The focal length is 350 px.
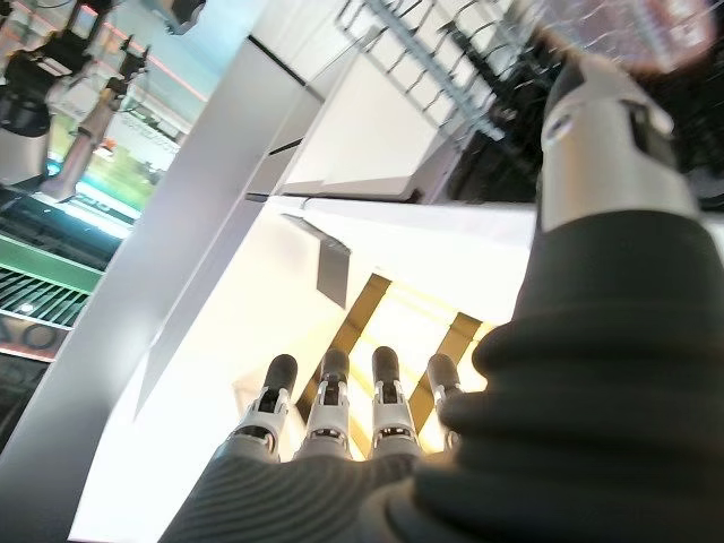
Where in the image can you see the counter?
(205, 225)

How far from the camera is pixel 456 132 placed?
479mm

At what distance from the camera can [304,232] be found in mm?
1254

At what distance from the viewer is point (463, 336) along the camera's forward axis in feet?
3.267

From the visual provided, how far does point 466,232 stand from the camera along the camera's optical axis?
0.362m

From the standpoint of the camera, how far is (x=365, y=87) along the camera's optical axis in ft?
2.527

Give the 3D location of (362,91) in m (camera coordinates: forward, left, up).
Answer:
(0.782, -0.018, 0.418)

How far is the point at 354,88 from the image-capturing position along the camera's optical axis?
82.4 cm

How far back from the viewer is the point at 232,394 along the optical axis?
131.0 cm

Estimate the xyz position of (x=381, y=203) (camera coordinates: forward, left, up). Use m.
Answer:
(0.527, -0.042, 0.111)

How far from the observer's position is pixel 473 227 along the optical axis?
35.6 cm
